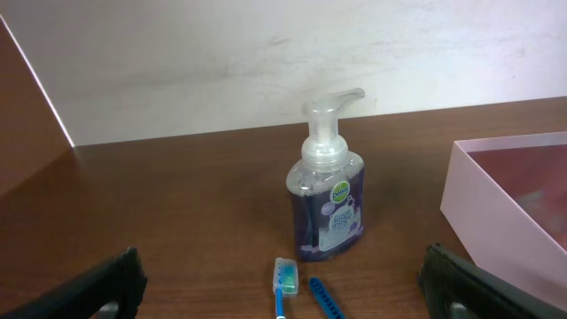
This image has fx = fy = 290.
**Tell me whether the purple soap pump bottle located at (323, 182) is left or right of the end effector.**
right

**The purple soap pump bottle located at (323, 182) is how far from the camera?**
25cm

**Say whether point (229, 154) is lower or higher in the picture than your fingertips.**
higher

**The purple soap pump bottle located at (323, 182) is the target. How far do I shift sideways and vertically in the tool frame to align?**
4cm to the right, then 6cm down

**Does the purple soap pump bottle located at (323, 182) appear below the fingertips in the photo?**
no

